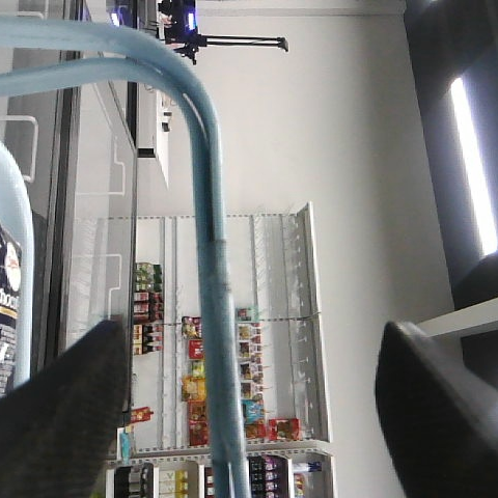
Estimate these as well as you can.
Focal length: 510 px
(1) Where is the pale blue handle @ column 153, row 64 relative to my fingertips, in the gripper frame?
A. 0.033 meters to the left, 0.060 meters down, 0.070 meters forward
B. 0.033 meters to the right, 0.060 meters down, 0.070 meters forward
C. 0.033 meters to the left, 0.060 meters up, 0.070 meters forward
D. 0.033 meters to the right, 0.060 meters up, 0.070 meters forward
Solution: C. 0.033 meters to the left, 0.060 meters up, 0.070 meters forward
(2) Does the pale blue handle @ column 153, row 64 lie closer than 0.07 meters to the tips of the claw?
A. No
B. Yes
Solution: A. No
